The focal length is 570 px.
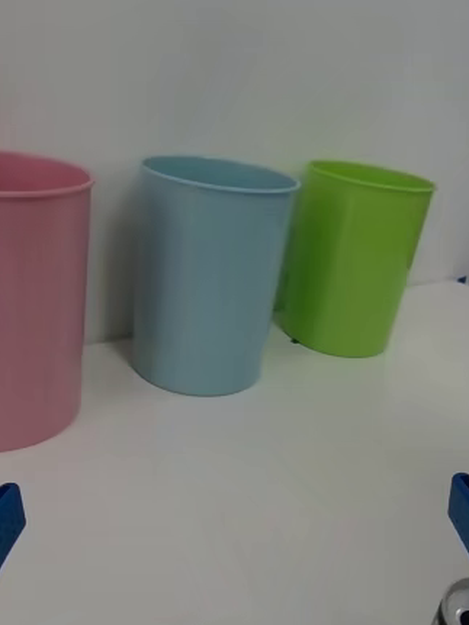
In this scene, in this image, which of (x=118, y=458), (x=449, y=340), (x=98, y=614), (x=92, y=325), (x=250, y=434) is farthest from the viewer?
(x=449, y=340)

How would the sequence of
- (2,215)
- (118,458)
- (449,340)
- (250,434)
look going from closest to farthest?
(2,215), (118,458), (250,434), (449,340)

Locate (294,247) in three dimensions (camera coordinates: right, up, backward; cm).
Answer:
(8.2, 8.9, -78.9)

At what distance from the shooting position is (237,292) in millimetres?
565

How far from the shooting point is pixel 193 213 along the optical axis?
0.526m

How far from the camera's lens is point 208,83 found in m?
0.640

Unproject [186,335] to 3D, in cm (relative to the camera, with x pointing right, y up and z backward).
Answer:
(-4.8, -2.4, -57.9)

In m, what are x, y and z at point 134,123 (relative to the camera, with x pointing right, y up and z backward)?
(-0.106, 0.199, -0.612)

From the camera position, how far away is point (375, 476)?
20.36 inches

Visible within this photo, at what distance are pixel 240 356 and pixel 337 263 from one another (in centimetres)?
18.5

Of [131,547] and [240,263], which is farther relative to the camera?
[240,263]

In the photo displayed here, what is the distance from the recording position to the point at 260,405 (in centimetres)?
60.8

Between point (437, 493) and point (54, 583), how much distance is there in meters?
0.331

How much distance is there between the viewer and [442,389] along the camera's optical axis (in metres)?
0.693

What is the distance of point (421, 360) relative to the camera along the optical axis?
0.760 m

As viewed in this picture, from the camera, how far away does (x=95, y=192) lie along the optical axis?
61.7cm

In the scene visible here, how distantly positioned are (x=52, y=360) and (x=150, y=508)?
14.7 cm

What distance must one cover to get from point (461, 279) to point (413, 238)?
505 millimetres

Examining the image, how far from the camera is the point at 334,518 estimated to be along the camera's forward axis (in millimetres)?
459

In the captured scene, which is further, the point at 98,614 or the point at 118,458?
the point at 118,458

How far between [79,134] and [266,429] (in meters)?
0.352

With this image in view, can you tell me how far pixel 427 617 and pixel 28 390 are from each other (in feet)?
1.144

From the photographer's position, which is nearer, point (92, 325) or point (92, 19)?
point (92, 19)
